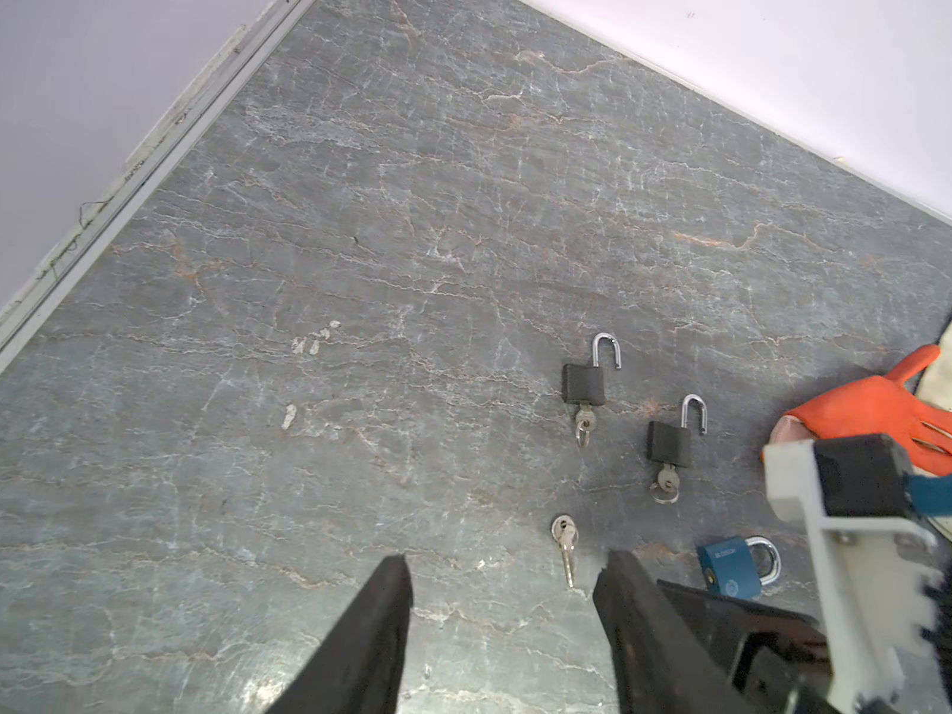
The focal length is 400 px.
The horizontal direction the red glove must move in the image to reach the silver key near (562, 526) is left.
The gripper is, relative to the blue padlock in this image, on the left.
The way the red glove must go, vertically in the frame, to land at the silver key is down.
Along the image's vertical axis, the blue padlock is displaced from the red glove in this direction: down.
